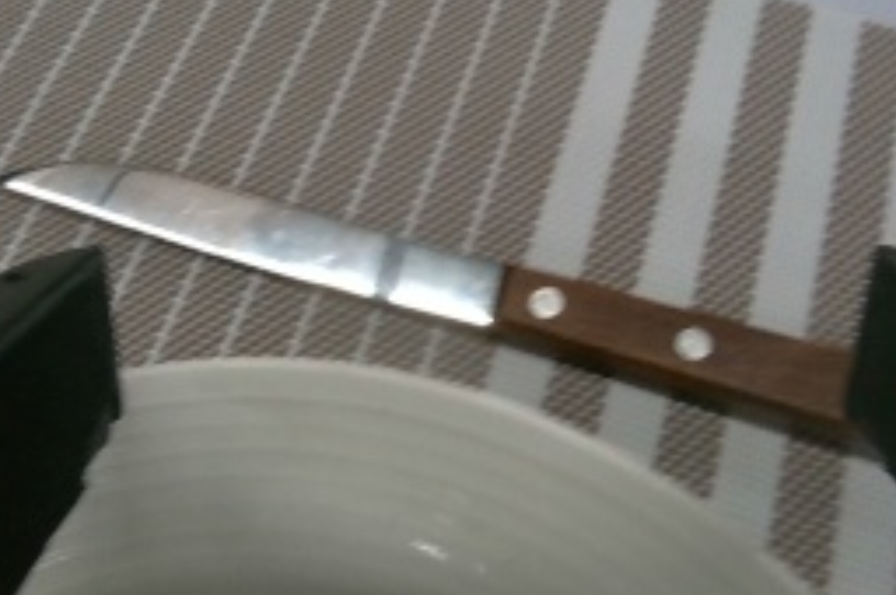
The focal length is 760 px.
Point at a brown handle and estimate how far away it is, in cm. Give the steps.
Position in the image: (663, 344)
Endpoints: (667, 382), (686, 311)
Size in the image = sqrt((686 - 667)^2 + (382 - 311)^2) = 73 px
Physical size: about 1.3 cm
Depth = focal length * physical size / size in the image = 760 * 1.3 / 73 = 13.5 cm
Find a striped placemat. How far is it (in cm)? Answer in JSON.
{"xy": [565, 110], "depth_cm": 16.7}
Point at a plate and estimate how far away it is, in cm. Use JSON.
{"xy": [330, 502], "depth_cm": 10.9}
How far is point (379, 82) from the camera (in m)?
0.17
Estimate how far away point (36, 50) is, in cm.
17.6
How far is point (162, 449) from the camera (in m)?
0.11
